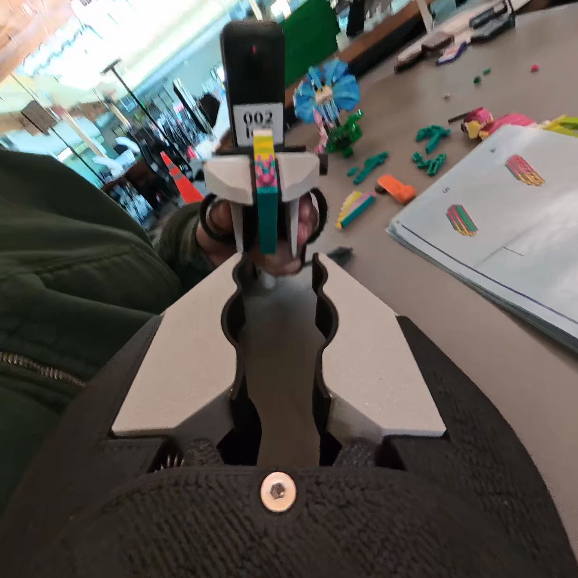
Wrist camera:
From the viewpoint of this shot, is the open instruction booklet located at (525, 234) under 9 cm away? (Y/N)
N.
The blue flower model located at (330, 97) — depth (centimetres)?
Approximately 41.4 cm.
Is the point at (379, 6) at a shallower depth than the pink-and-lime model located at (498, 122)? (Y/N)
N.
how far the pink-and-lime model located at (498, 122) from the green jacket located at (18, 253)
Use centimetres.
Approximately 40.3 cm.
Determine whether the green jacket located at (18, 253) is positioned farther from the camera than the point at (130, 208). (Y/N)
N.
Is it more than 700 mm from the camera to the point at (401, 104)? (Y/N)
N.
